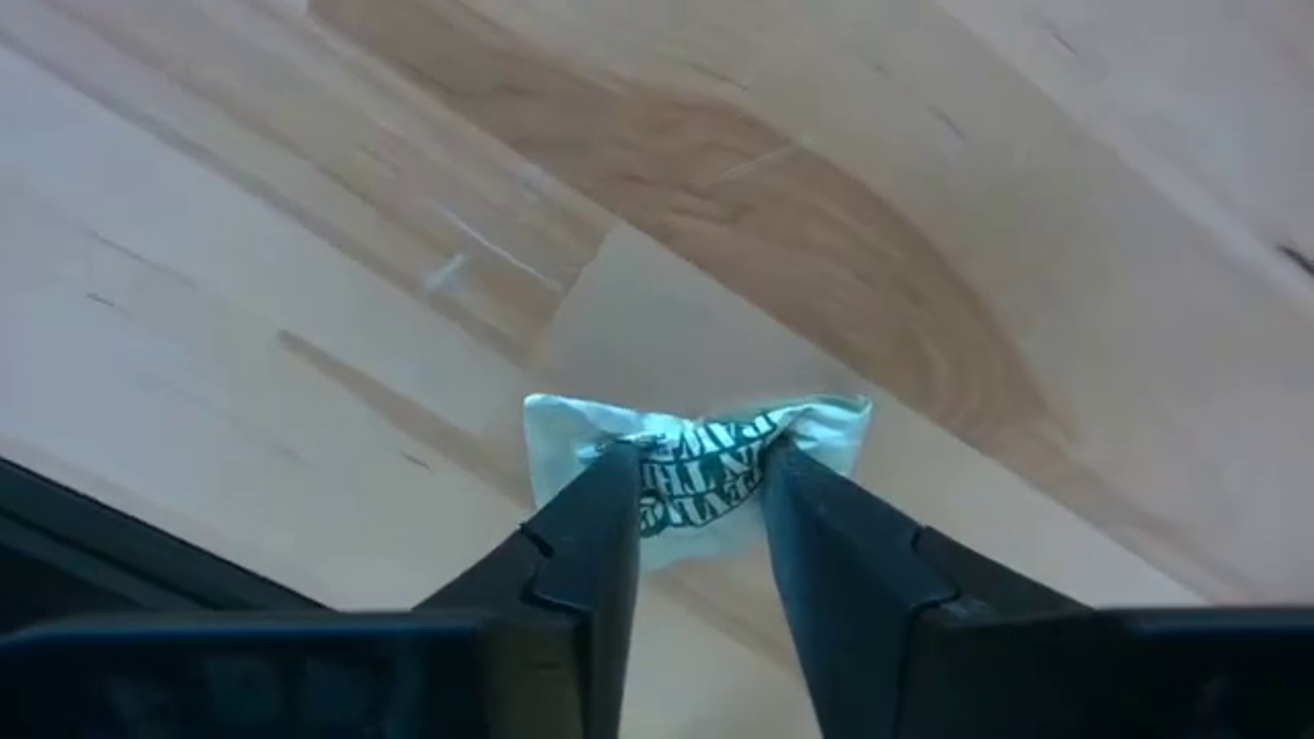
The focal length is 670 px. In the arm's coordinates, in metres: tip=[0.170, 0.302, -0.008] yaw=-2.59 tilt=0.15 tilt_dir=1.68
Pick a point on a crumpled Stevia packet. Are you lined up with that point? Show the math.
Crumpled Stevia packet: at (699, 444)
Going straight down, the gripper lands at: (718, 481)
Error right in the picture ≈ -0.003 m
Error up in the picture ≈ 0.008 m
Picture right, in the arm's axes = (cos(yaw), sin(yaw)) = (cos(-2.59), sin(-2.59)) = (-0.852, -0.524)
Picture up, in the arm's axes = (-sin(yaw), cos(yaw)) = (0.524, -0.852)
Move = error right × picture right + error up × picture up = -0.003 × (-0.852, -0.524) + 0.008 × (0.524, -0.852) = (0.007, -0.005) m
Target = tip + move = (0.170, 0.302) + (0.007, -0.005) = (0.177, 0.297) m
Distance to move = √(0.007² + (-0.005)²) = 0.009 m
Lined up (within 0.02 m)? 0.009 < 0.02, so yes
